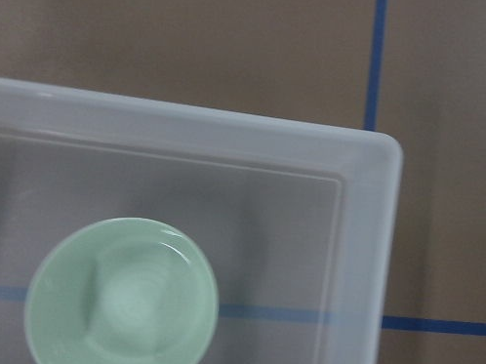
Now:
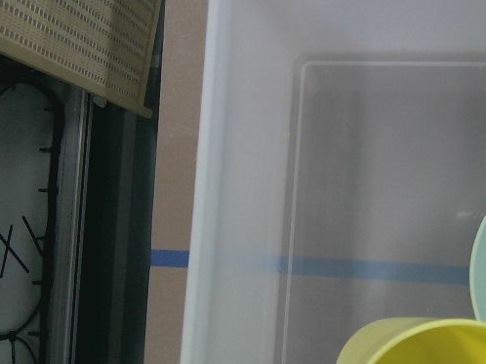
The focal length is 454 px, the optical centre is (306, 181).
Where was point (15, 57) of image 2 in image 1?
out of view
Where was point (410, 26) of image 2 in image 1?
[35, 119]
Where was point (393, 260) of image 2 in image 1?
[16, 286]
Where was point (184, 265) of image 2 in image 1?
out of view
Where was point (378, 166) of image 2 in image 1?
[14, 215]
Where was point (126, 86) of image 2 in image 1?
out of view
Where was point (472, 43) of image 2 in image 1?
[92, 134]
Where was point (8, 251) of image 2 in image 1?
out of view
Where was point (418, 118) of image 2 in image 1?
[50, 182]
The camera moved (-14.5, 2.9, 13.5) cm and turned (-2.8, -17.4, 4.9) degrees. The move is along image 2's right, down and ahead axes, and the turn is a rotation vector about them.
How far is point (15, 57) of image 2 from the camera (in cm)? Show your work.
Match in image 1: out of view, so can't triangulate
Depth by eye: about 76.6 cm
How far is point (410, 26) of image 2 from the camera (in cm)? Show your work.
Match in image 1: (35, 119)
Lens distortion: small
With the camera's turn undone = (35, 119) rotated by (2.8, 17.4, -4.9) degrees = (192, 120)
Shift in x = 192 - 410 = -218 px
Pixels from centre = 192 - 306 = -114 px
Depth = (focal length * move right - pixels from centre * move ahead) / shift = (454 * (-14.5) - (-114) * 13.5) / (-218) = (-6583 - (-1539)) / (-218) = -5044 / (-218) = 23.1 cm
